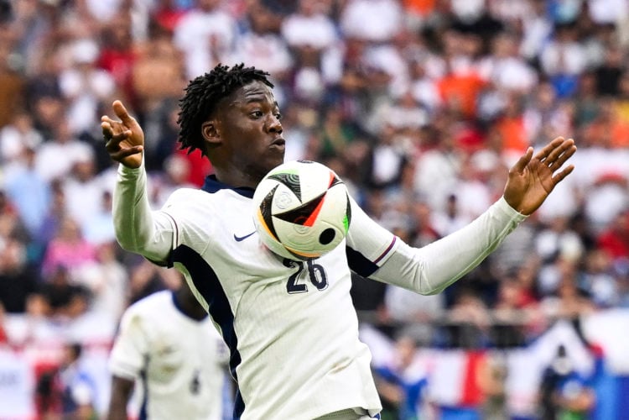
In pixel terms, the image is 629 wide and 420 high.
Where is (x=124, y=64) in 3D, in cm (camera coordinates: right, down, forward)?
(-229, -176, 3075)

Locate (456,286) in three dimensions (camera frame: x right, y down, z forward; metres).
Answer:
(1.40, 0.75, 25.02)

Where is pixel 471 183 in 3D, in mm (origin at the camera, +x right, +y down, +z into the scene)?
(1792, -301, 29016)

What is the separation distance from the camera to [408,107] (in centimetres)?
3147

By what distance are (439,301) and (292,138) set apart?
5434mm

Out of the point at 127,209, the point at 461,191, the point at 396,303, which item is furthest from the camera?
the point at 461,191

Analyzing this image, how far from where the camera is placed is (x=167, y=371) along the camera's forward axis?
16.3 m

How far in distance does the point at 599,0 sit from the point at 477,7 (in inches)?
70.7

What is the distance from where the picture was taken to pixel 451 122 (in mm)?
31500

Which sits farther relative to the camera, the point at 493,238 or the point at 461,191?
the point at 461,191

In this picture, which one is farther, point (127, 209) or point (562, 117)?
point (562, 117)

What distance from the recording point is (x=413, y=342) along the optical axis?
2345 cm

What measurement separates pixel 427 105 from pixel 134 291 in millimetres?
8892

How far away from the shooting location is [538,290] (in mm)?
26000

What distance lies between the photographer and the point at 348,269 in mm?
10844

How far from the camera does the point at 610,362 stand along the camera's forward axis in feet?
76.9

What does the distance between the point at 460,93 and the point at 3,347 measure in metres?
10.9

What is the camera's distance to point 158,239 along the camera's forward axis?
33.0 feet

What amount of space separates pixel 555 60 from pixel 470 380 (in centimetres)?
1191

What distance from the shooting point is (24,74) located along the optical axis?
30.8 m

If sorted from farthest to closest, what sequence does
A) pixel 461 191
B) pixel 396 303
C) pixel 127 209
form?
1. pixel 461 191
2. pixel 396 303
3. pixel 127 209

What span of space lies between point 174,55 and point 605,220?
5.59 metres

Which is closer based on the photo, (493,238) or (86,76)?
(493,238)
